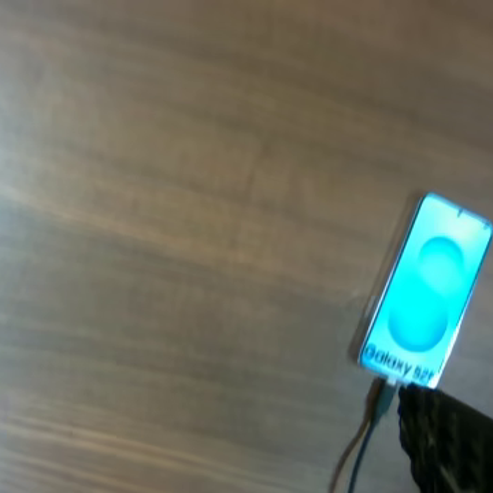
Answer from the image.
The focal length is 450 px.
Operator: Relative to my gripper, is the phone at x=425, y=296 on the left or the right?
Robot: Right.
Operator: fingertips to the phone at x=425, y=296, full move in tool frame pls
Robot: Right 6.8 in, down 4.5 in and forward 8.8 in.
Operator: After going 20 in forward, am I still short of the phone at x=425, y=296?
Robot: Nope.
